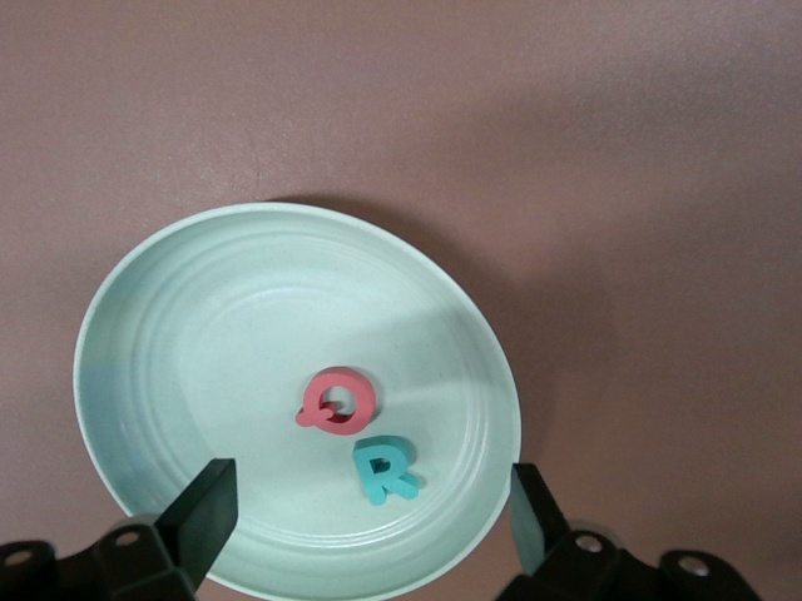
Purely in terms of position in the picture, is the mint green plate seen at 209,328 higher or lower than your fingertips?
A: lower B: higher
B
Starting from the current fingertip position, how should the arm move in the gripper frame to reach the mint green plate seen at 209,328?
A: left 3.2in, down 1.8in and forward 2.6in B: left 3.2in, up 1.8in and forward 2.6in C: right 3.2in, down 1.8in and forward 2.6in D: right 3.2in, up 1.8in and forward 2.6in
B
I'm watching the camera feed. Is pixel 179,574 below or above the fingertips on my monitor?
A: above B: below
B
